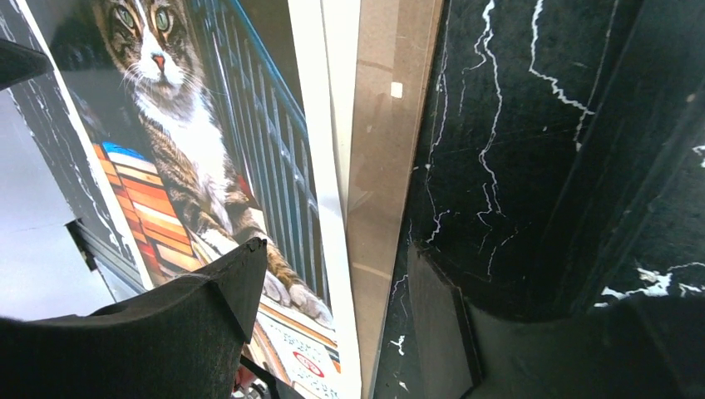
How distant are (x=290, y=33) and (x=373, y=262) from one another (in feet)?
0.338

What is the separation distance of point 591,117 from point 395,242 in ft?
0.280

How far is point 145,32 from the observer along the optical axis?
19.0 centimetres

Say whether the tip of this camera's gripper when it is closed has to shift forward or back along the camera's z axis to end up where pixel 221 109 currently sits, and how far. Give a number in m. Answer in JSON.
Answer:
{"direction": "forward", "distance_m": 0.032}

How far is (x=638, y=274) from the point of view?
0.105 meters

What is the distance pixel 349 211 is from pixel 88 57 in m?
0.223

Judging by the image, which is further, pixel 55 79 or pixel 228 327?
pixel 55 79

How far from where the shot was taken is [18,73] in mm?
275

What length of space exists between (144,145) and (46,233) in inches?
14.73

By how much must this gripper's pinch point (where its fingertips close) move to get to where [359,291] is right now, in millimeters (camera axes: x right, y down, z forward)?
(11, 28, 37)

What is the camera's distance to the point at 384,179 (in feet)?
0.469

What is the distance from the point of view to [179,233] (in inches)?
11.44

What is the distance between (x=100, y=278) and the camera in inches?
22.83

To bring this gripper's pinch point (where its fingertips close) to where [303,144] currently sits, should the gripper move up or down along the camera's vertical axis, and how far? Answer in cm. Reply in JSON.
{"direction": "up", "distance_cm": 4.4}

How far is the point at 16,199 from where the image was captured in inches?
17.91

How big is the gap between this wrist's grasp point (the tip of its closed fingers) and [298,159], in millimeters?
44

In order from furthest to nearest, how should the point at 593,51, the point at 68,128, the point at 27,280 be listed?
the point at 27,280, the point at 68,128, the point at 593,51

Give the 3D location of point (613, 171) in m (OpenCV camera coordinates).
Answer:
(0.071, -0.009, 0.097)

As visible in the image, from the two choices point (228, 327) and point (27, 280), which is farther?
point (27, 280)

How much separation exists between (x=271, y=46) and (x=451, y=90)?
0.250 ft

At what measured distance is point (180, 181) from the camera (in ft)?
0.806

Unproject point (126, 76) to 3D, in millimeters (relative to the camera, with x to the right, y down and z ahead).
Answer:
(-142, -80, 224)

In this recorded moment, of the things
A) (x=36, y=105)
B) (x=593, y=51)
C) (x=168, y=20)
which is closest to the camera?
(x=593, y=51)

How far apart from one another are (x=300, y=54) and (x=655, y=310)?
0.435ft

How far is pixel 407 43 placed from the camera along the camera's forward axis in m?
0.112

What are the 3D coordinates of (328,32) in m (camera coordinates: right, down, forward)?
(-0.009, -0.060, 0.126)

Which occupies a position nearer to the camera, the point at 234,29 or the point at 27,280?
the point at 234,29
